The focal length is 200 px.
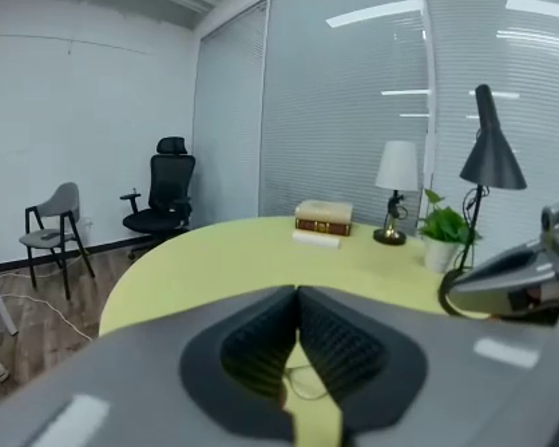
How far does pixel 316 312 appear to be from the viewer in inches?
3.64

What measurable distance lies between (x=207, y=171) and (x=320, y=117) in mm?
1330

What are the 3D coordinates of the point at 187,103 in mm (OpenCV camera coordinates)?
(-1104, -1358, 1979)

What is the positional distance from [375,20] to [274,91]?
0.789m

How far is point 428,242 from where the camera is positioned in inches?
19.56

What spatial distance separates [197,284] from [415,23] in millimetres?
1409

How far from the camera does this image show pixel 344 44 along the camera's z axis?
82.2 centimetres

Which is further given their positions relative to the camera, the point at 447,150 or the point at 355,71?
the point at 355,71

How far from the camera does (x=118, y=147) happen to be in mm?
1660

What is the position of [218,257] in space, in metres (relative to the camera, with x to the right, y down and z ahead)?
(-0.178, 0.103, 0.590)

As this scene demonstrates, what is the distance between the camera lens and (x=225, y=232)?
78.5cm

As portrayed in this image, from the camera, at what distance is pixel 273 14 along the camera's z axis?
1031 millimetres

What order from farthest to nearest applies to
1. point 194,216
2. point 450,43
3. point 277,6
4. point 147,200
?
point 194,216
point 147,200
point 277,6
point 450,43

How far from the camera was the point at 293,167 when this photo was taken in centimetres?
126.1

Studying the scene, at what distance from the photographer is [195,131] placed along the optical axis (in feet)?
6.522

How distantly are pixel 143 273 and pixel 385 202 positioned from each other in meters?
1.030

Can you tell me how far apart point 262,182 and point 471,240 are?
1.284 metres

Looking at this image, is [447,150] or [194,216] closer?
[447,150]

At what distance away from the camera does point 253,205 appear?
5.205ft

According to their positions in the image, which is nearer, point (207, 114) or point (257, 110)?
point (257, 110)

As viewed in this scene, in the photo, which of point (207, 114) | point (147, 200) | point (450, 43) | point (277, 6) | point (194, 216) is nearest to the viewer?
point (450, 43)

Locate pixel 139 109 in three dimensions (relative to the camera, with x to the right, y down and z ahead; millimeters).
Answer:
(-1506, -1133, 1666)

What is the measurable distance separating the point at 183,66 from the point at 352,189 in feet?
7.779
